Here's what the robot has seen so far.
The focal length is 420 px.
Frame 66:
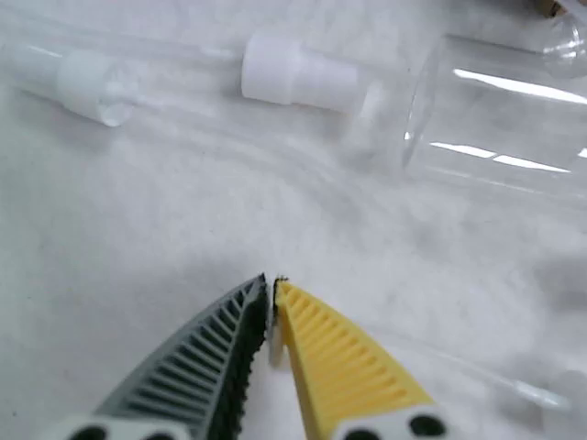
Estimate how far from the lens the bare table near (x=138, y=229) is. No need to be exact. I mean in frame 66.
0.16 m
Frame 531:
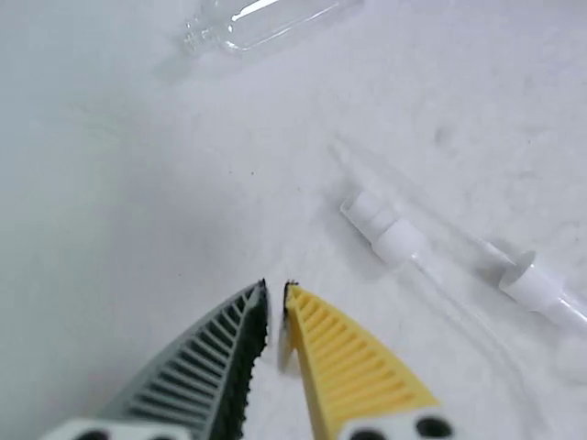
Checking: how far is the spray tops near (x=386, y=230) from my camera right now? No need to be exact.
0.20 m
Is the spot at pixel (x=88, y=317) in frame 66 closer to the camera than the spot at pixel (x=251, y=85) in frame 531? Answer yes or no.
Yes
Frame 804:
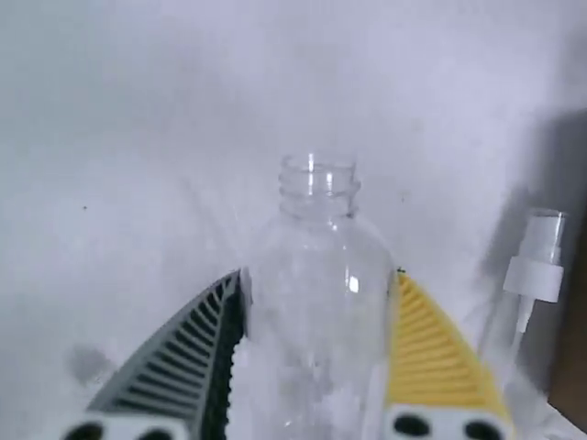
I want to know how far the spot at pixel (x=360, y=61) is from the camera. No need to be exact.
0.19 m
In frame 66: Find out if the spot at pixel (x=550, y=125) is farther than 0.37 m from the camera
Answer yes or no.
No
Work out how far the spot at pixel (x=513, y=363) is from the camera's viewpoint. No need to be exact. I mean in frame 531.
0.19 m
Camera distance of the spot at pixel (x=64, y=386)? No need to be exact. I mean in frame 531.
0.20 m
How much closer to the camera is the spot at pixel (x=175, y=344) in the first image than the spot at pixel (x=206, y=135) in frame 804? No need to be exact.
0.09 m
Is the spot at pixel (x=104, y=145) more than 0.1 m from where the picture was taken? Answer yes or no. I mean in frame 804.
Yes
